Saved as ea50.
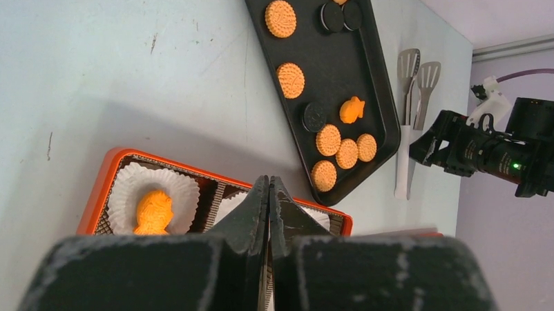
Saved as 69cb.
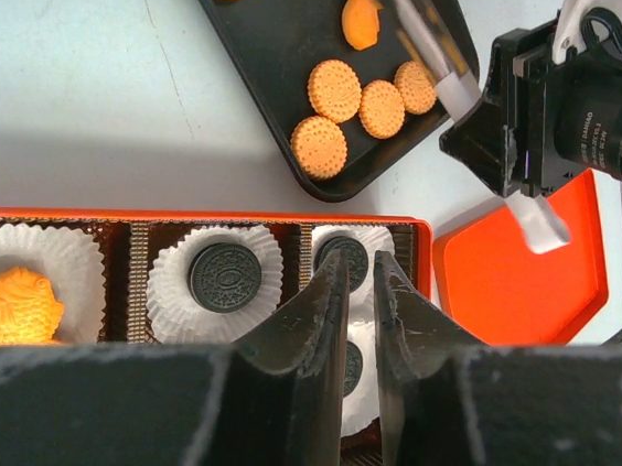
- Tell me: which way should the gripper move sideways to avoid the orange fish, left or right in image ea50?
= right
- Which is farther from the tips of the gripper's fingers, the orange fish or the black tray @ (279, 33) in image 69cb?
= black tray
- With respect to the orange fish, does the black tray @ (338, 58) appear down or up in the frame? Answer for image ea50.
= up
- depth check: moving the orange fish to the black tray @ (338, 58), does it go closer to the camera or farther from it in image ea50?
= farther
